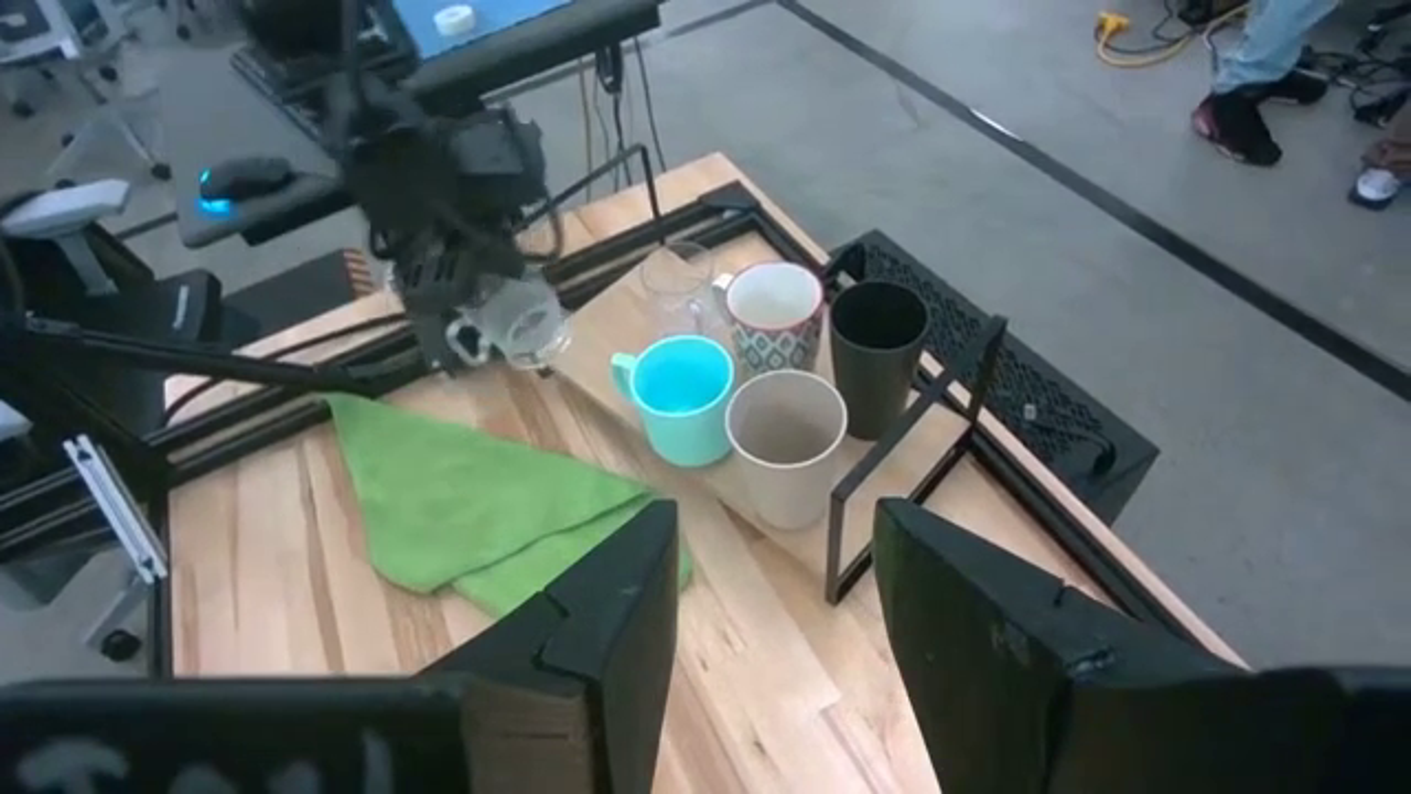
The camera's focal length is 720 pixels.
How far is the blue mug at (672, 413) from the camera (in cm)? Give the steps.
Actual span ≈ 10.7 cm
Edge pixels: (672, 338), (672, 462)
Span in pixels = 462 - 338 = 124 px
Depth = focal length × actual span / span in pixels = 720 × 10.7 / 124 = 62.1 cm
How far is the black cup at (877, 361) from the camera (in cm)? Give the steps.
Actual span ≈ 6.4 cm
Edge pixels: (834, 361), (918, 361)
Span in pixels = 918 - 834 = 84 px
Depth = focal length × actual span / span in pixels = 720 × 6.4 / 84 = 54.9 cm
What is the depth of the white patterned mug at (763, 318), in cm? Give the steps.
Actual span ≈ 7.8 cm
Edge pixels: (731, 321), (824, 313)
Span in pixels = √((824 - 731)² + (321 - 313)²) = 93 px
Depth = focal length × actual span / span in pixels = 720 × 7.8 / 93 = 60.4 cm
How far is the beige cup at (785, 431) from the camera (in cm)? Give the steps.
Actual span ≈ 12.9 cm
Edge pixels: (785, 371), (785, 528)
Span in pixels = 528 - 371 = 157 px
Depth = focal length × actual span / span in pixels = 720 × 12.9 / 157 = 59.2 cm
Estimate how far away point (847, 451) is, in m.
0.64
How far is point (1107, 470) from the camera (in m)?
0.94
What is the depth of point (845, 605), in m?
0.60
